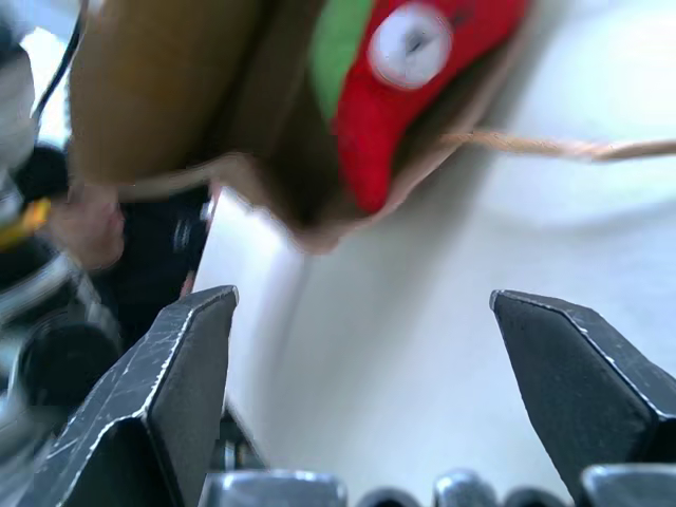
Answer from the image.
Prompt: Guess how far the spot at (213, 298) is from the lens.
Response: 88 millimeters

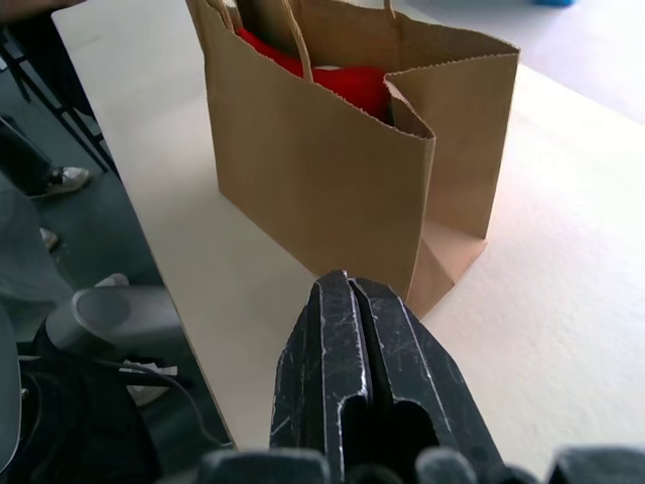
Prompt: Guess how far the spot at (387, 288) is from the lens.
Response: 80 millimeters

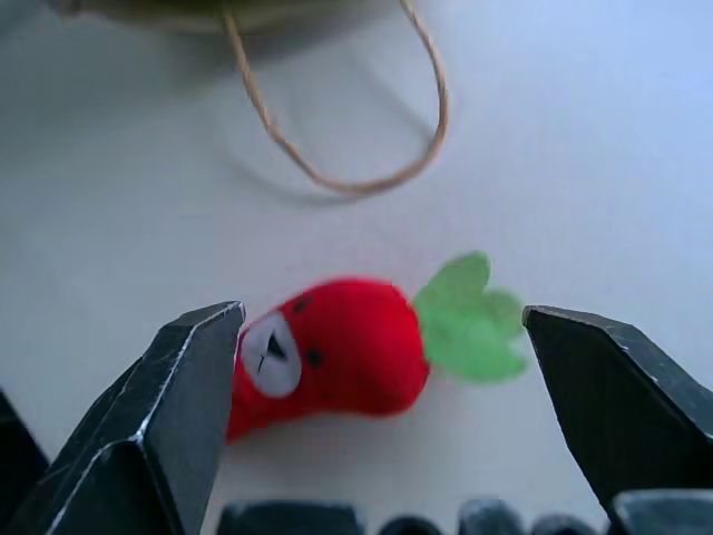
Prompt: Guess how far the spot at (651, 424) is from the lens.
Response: 65 millimeters

